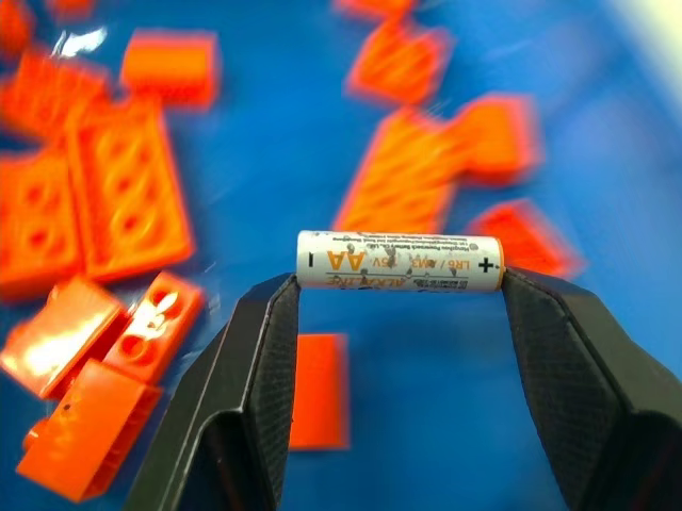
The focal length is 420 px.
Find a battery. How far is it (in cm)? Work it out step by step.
Pixel: (399, 261)
Endpoints: (296, 258), (504, 265)
Size in pixels = √((504 - 296)² + (265 - 258)²) = 208 px
Physical size ≈ 4.9 cm
Depth = focal length × physical size / size in pixels = 420 × 4.9 / 208 = 9.9 cm
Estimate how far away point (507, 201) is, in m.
0.14
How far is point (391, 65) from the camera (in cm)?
16.1
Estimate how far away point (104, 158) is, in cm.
13.0
